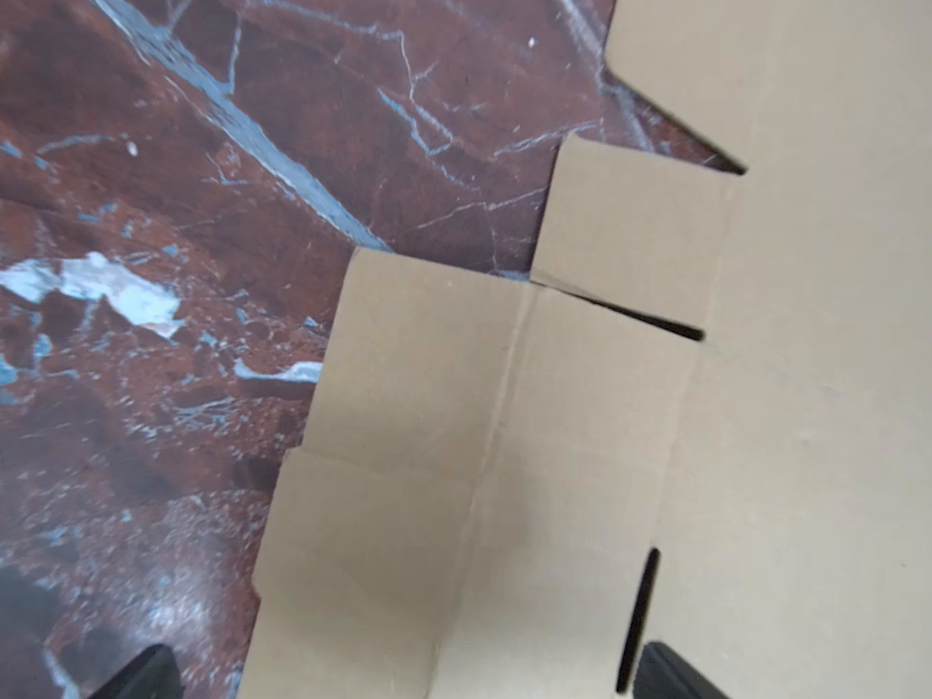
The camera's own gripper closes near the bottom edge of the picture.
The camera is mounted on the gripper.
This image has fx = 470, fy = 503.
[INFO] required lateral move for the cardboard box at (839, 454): right
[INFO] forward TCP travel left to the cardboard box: 0.06 m
